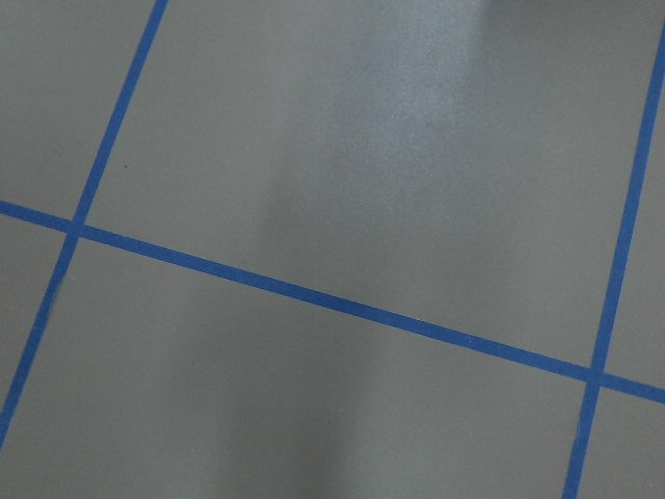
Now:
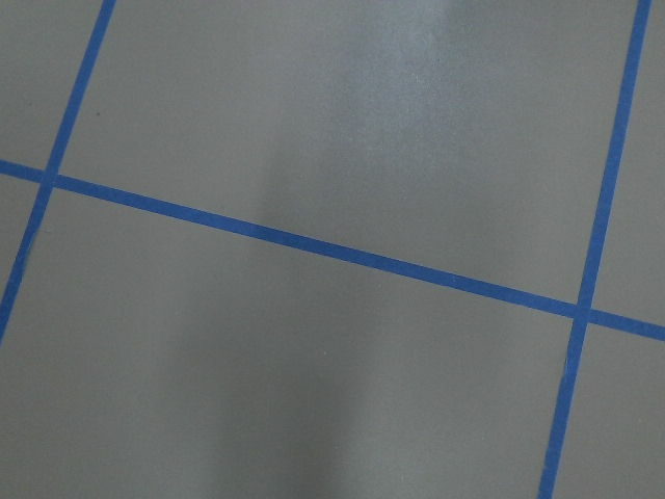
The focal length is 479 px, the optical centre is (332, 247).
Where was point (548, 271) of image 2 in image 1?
[562, 335]
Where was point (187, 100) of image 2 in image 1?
[213, 155]
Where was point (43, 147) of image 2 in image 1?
[71, 197]
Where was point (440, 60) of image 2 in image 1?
[459, 124]
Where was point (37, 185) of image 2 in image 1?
[64, 235]
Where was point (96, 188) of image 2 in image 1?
[121, 239]
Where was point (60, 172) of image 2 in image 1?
[87, 222]
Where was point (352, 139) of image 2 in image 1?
[372, 199]
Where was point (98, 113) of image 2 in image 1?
[125, 166]
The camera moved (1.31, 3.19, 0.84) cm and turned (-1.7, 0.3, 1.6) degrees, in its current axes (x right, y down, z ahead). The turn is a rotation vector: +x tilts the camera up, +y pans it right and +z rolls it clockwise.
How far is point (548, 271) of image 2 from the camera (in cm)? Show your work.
Same point in image 1: (562, 335)
Lens distortion: small
With the camera's turn undone = (562, 335) rotated by (1.7, -0.3, -1.6) degrees = (560, 314)
Disparity in y = 314 − 271 = 43 px
Pixels from centre = 314 − 247 = 67 px
Depth = (focal length × move down − pixels from centre × move ahead) / disparity = (479 × 3.19 − 67 × 0.84) / 43 = (1528.01 − 56.28) / 43 = 1471.73 / 43 = 34.2 cm
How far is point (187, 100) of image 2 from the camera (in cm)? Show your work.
Same point in image 1: (213, 155)
Lens distortion: small
With the camera's turn undone = (213, 155) rotated by (1.7, -0.3, -1.6) degrees = (207, 143)
Disparity in y = 143 − 100 = 43 px
Pixels from centre = 143 − 247 = -104 px
Depth = (focal length × move down − pixels from centre × move ahead) / disparity = (479 × 3.19 − (-104) × 0.84) / 43 = (1528.01 − (-87.36)) / 43 = 1615.37 / 43 = 37.6 cm
